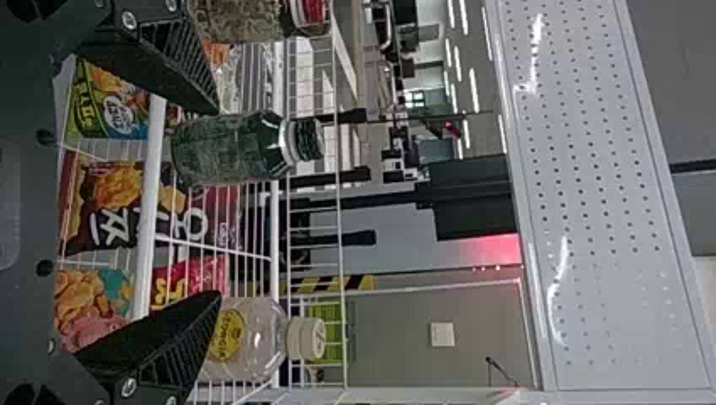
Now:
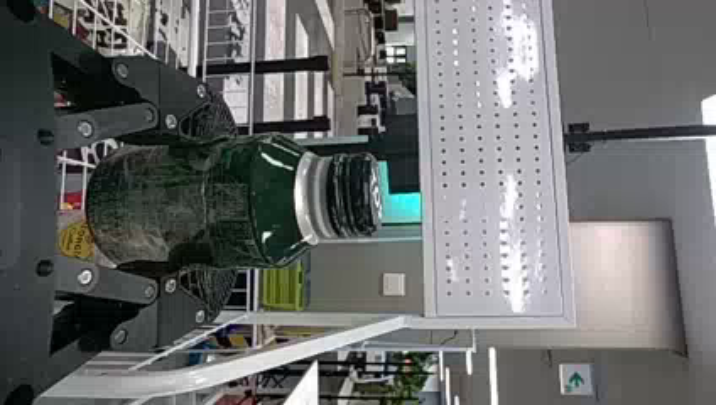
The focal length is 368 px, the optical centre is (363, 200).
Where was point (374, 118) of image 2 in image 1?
[398, 162]
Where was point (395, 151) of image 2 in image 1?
[443, 198]
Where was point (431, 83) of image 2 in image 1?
[521, 138]
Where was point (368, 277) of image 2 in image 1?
[416, 328]
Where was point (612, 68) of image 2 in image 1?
hidden
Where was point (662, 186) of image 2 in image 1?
out of view
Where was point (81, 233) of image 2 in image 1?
[223, 327]
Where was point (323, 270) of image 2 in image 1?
[367, 322]
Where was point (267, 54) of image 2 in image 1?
[299, 109]
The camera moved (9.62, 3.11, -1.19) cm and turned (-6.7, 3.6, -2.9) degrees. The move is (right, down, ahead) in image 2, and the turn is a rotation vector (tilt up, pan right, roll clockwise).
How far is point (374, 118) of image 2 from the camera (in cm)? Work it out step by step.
In image 1: (398, 162)
Lens distortion: small
Corrected for the turn = (398, 162) rotated by (6.7, -3.6, 2.9) degrees = (378, 119)
Parallax in x = 378 - 374 = 4 px, too small to triangulate
Estimated depth ≈ 925.4 cm
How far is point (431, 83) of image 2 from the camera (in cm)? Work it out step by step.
In image 1: (521, 138)
Lens distortion: small
Corrected for the turn = (521, 138) rotated by (6.7, -3.6, 2.9) degrees = (502, 102)
Parallax in x = 502 - 431 = 71 px
Pixels from centre = 502 - 363 = 139 px
Depth = (focal length × move right - pixels from centre × move ahead) / parallax = (368 × 9.62 - 139 × (-1.19)) / 71 = (3540.16 - (-165.41)) / 71 = 3705.57 / 71 = 52.2 cm
